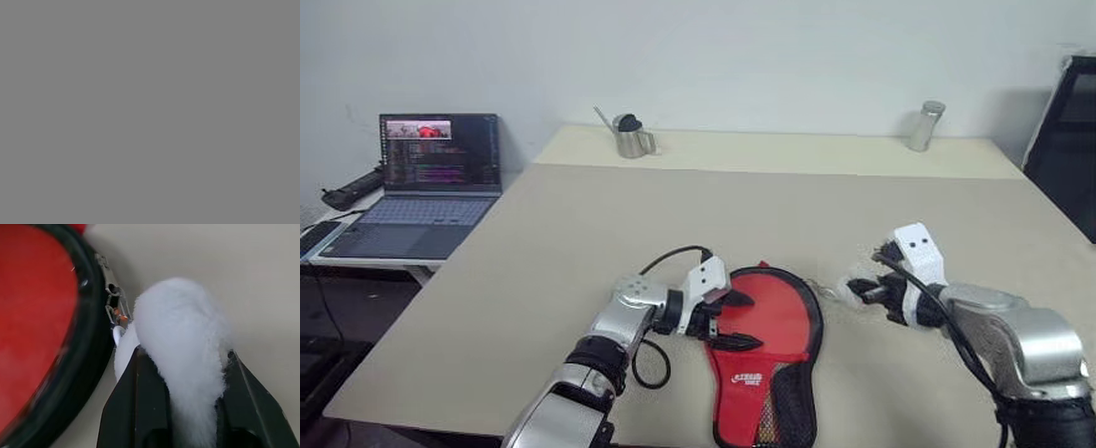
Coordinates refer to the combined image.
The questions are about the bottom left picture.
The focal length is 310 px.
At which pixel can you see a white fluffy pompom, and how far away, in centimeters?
(179, 341), 6.8 centimeters

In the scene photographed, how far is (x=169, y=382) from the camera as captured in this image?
2.63 inches

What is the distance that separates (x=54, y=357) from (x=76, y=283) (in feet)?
0.15

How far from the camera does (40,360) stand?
6.39 inches

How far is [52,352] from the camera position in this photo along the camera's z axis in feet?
0.53

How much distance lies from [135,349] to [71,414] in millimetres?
99

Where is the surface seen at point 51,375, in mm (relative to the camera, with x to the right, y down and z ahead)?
(-51, 20, 158)

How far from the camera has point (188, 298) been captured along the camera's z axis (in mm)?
76

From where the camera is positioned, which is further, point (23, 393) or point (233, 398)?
point (23, 393)

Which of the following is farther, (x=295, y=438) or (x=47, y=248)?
(x=47, y=248)

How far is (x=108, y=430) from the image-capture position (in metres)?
0.06

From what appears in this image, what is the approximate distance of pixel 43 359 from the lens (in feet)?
0.53

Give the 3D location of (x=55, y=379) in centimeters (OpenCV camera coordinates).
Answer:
(-4.8, 2.2, 15.7)

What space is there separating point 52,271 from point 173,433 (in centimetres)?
14.8

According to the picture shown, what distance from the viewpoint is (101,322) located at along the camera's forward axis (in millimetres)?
164

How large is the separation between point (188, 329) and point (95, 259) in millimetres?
127

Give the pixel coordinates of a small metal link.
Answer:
(115, 311)

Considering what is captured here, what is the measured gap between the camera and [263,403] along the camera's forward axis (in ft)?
0.21
